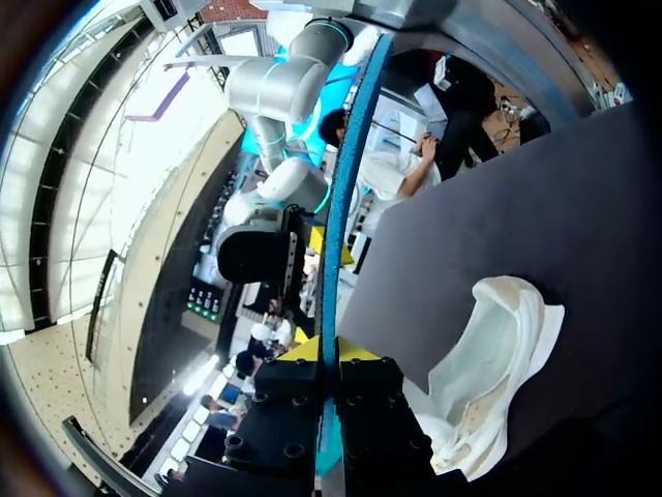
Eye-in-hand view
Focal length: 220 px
Prompt: Is it the spot at pixel x=261, y=217 or the spot at pixel x=197, y=391 that's closer to the camera?
Response: The spot at pixel x=261, y=217.

Prompt: The spot at pixel x=155, y=356 — depth?
Response: 14.7 ft.

Prompt: Quick one: the spot at pixel x=418, y=98 or the spot at pixel x=395, y=150, which is farther out from the camera?
Response: The spot at pixel x=395, y=150.

Prompt: In this picture, how far from the camera is the spot at pixel x=228, y=135?
Response: 17.2 ft.

